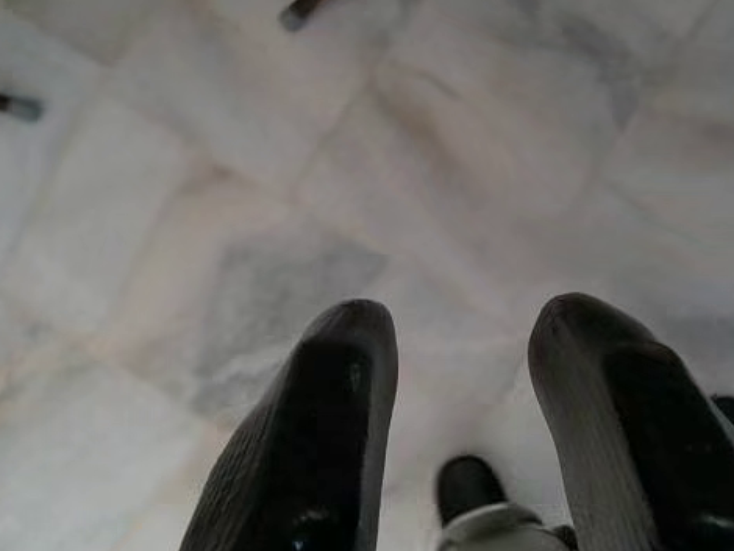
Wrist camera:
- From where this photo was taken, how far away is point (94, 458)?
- Close to 72 centimeters.
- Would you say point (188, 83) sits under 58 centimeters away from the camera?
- no
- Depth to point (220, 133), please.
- 77 centimeters from the camera.
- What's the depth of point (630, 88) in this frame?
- 72 centimeters, roughly.
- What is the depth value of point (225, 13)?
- Somewhere near 83 centimeters.
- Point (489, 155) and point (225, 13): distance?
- Roughly 39 centimeters in a straight line.
